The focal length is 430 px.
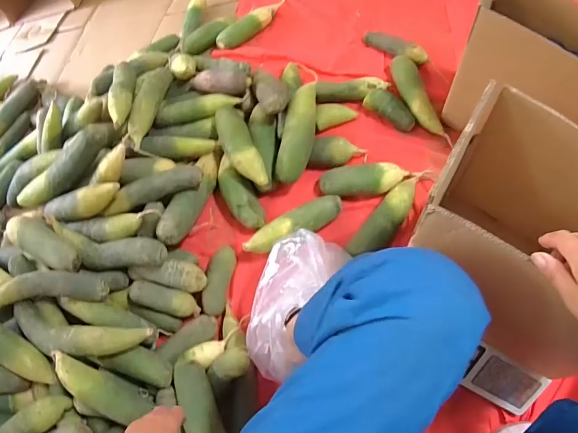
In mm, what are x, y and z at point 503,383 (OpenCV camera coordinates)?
(365, 273, 615)

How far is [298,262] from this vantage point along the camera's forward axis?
0.689 m

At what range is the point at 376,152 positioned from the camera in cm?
87.2

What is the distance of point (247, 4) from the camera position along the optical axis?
1.085 metres

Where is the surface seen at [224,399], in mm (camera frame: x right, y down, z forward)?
(-115, 309, 677)

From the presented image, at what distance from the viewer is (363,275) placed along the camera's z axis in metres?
0.337

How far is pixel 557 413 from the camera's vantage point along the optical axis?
1.406 feet

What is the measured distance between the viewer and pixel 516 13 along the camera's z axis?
2.256 feet

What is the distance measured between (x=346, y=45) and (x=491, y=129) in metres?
0.582

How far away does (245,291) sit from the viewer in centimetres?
77.9

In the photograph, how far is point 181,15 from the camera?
1.155 meters

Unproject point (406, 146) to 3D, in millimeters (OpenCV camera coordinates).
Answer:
(244, -154, 872)

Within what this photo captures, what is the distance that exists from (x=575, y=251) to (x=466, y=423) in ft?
1.541

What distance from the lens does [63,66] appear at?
1124 mm
